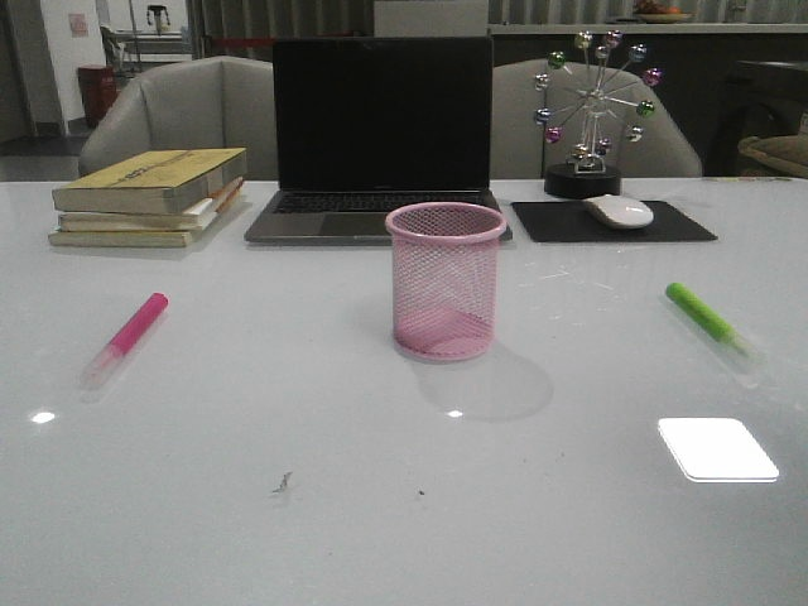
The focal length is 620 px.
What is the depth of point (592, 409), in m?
0.411
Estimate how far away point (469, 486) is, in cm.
34.6
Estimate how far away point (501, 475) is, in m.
0.353
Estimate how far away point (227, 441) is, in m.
0.383
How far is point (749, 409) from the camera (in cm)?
40.8
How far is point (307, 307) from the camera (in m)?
0.560
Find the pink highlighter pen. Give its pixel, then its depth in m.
(135, 330), 0.489 m
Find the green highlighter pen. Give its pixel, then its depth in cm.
(679, 296), 53.5 cm
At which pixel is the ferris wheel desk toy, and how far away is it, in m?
(599, 72), 0.850 m
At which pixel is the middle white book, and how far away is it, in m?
(197, 215), 0.703 m
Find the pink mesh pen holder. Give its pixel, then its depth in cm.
(445, 254), 42.7 cm
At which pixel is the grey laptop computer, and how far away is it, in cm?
(366, 126), 86.9 cm
